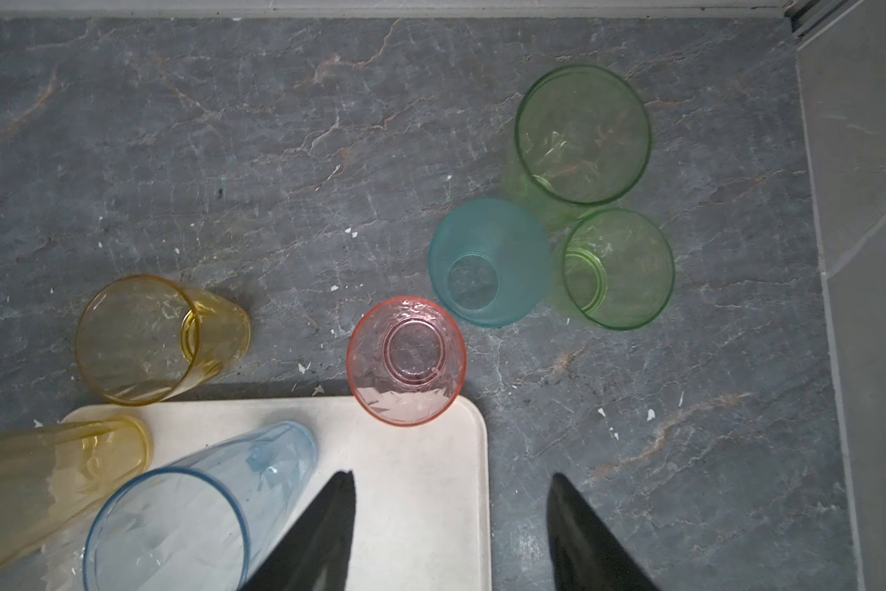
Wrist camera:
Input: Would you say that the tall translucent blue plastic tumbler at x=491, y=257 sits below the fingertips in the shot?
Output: no
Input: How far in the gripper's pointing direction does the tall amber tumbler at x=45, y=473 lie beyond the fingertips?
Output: 0.093 meters
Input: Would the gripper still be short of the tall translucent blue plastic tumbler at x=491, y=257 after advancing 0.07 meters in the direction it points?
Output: yes
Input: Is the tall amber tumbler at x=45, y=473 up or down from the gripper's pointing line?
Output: down
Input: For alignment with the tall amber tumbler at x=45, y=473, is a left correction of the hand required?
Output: yes
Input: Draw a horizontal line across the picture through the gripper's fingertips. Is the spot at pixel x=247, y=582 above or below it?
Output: below
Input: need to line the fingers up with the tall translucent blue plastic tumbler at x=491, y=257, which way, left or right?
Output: right
